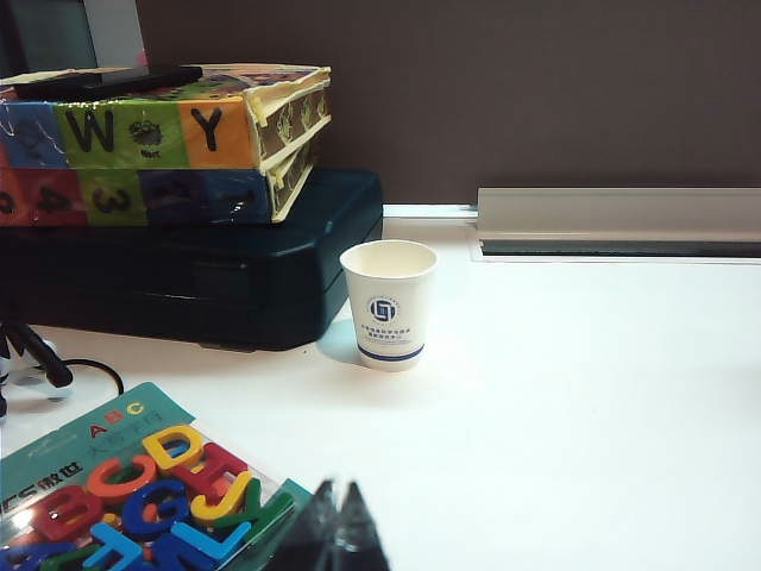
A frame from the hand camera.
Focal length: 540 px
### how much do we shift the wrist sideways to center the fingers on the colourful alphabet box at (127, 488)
To line the gripper up with the colourful alphabet box at (127, 488), it needs to move 4.7 in to the left.

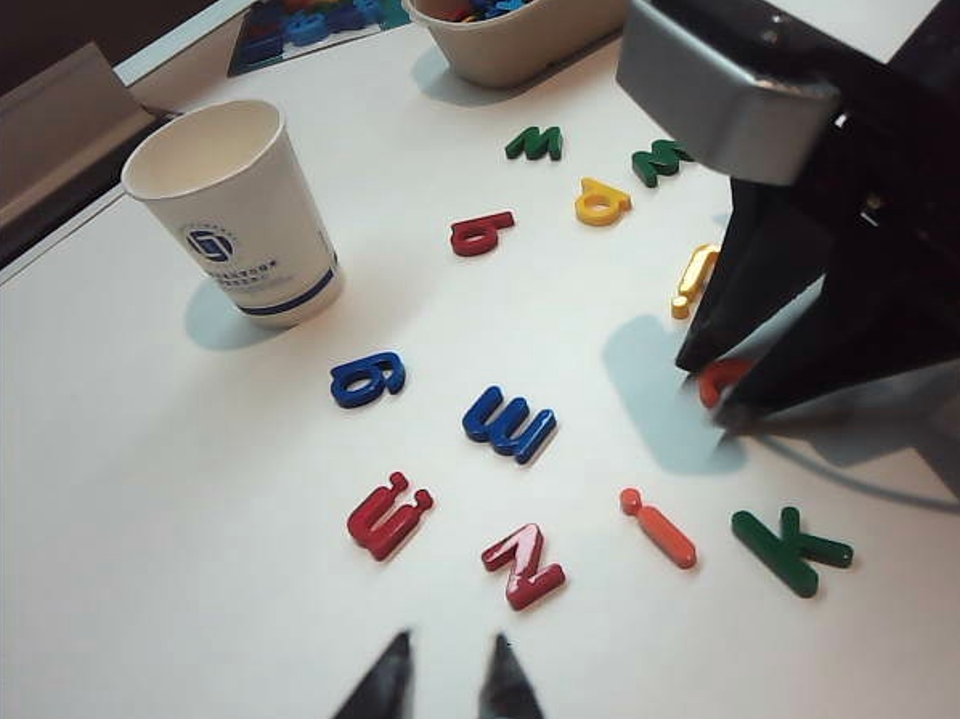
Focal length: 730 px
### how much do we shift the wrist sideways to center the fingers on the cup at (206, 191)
To line the gripper up with the cup at (206, 191), it needs to move 4.5 in to the left.

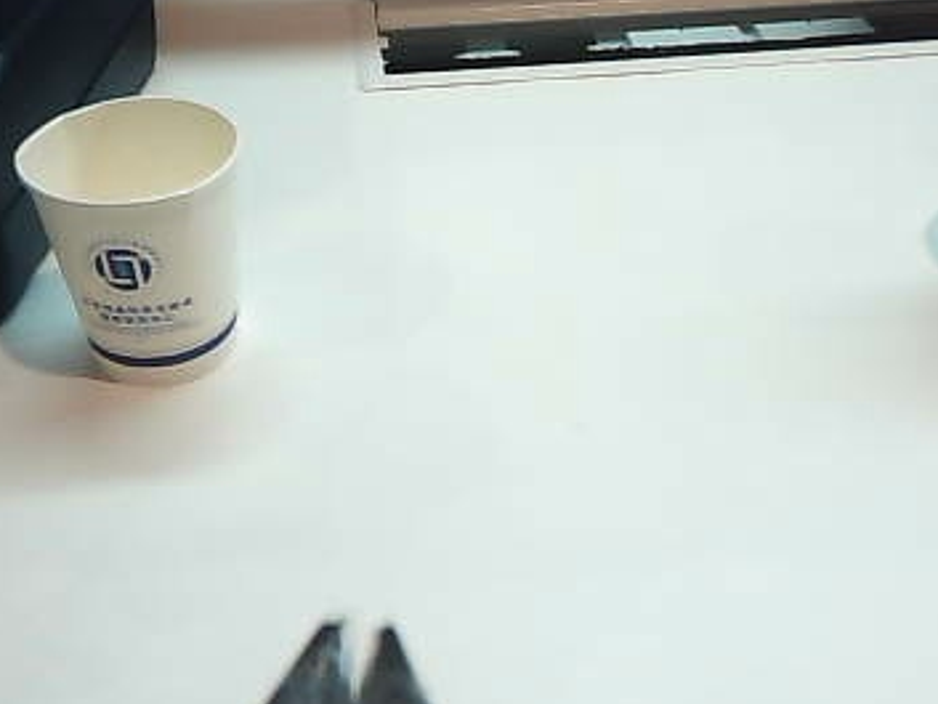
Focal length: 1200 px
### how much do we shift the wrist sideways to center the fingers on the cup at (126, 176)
To line the gripper up with the cup at (126, 176), it needs to move 4.7 in to the left.

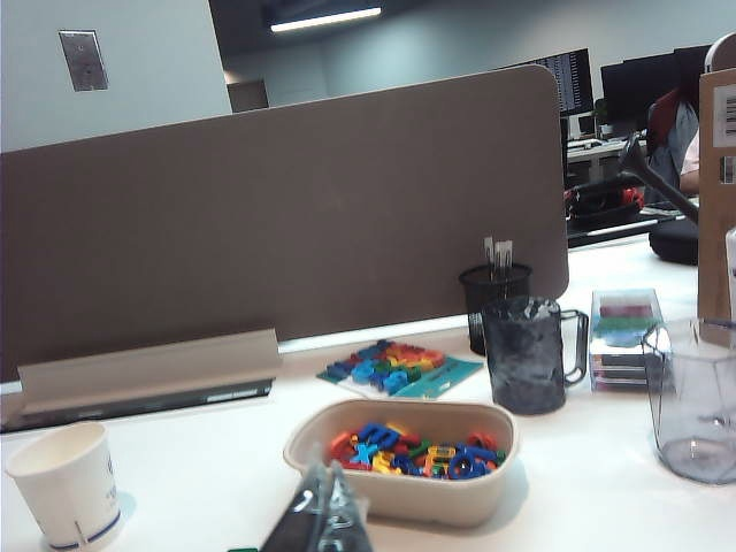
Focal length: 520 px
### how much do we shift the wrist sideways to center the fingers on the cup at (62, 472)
To line the gripper up with the cup at (62, 472), it needs to move 8.9 in to the left.

